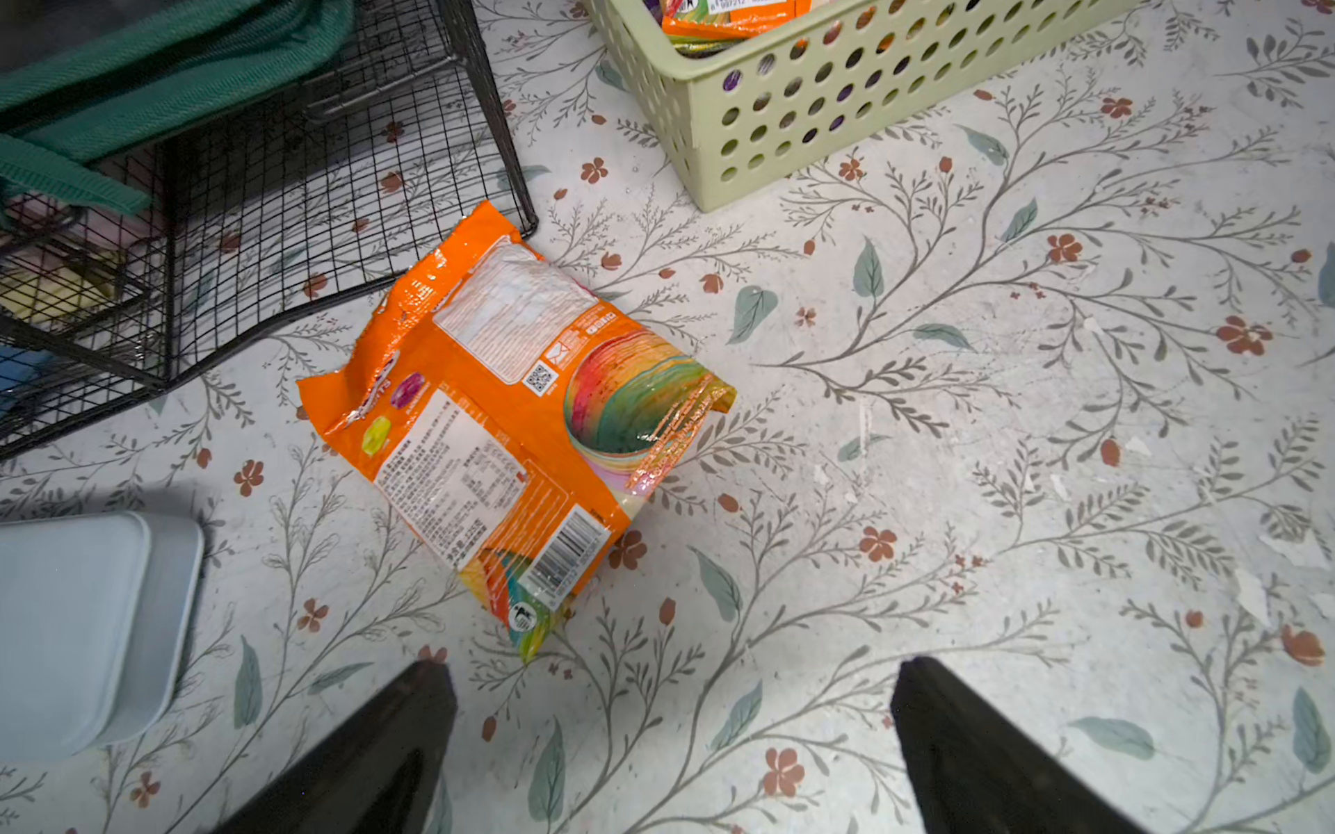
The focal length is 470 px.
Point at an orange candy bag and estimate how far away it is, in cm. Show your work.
Location: (516, 412)
Endpoints: (411, 525), (592, 295)
Size in the image = sqrt((592 - 411)^2 + (525 - 295)^2) = 293 px
Actual size: about 12.3 cm
Depth = focal length * actual size / size in the image = 470 * 12.3 / 293 = 19.7 cm
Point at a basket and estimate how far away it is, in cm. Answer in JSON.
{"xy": [753, 111], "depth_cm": 20.3}
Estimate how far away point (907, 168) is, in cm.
24.5
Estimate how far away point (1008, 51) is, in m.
0.237
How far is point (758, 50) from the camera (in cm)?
17.7
